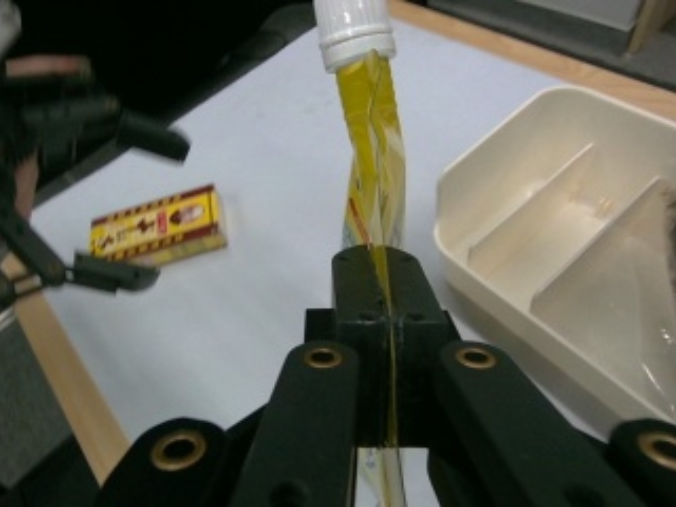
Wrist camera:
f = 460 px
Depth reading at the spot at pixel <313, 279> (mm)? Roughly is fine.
370 millimeters
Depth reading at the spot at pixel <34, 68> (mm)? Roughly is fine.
231 millimeters
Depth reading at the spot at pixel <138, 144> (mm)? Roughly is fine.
268 millimeters
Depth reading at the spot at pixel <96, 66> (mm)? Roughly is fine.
1254 millimeters
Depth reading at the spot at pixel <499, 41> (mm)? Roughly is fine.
532 millimeters
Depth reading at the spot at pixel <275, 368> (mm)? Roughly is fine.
331 millimeters
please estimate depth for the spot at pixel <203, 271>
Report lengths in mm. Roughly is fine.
393 millimeters
